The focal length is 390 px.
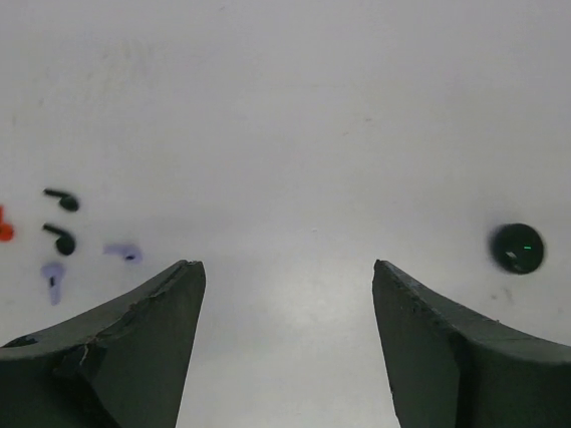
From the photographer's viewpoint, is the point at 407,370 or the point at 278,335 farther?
the point at 278,335

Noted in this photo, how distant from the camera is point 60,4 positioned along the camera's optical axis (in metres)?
0.355

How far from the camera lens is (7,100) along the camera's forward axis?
0.335m

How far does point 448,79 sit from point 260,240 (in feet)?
0.831

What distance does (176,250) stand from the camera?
1.100 ft

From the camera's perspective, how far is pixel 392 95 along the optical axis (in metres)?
0.389

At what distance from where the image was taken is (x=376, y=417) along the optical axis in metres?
0.337

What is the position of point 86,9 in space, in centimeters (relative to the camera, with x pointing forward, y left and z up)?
(35.8, 18.1, 18.7)

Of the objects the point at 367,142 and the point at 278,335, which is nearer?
the point at 278,335

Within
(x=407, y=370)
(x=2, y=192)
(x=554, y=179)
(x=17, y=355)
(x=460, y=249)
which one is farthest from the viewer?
(x=554, y=179)

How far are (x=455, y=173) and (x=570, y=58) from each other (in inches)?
7.88

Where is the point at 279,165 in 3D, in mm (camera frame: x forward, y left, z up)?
(361, 6, 44)

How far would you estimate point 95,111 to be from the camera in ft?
1.129

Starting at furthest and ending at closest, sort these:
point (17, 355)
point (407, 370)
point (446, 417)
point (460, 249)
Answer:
point (460, 249)
point (407, 370)
point (446, 417)
point (17, 355)

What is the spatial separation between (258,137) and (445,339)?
0.304m

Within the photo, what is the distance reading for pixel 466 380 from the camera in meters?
0.069

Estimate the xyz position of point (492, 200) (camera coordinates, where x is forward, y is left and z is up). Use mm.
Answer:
(387, -204, 13)

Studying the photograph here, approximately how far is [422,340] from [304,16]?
37.3cm

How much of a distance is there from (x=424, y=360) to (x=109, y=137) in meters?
0.329

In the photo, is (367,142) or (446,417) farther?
(367,142)

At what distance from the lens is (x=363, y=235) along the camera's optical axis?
1.187ft

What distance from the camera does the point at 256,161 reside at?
35.8 centimetres

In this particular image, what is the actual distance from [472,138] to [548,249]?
0.438ft
